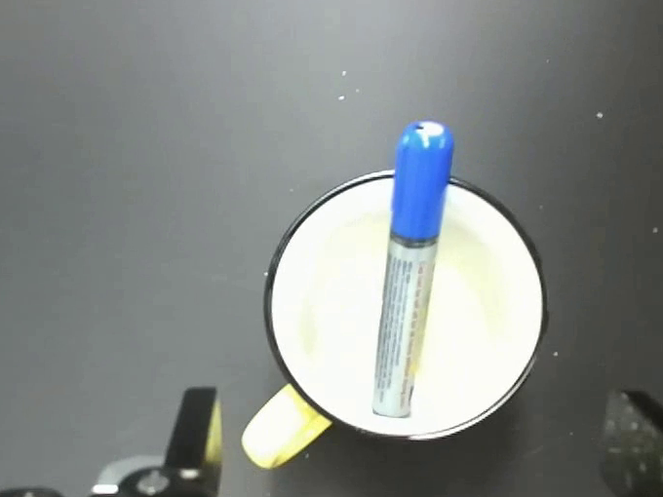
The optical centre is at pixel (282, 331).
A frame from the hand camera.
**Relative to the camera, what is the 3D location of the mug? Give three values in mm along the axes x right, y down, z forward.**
(16, -23, 252)

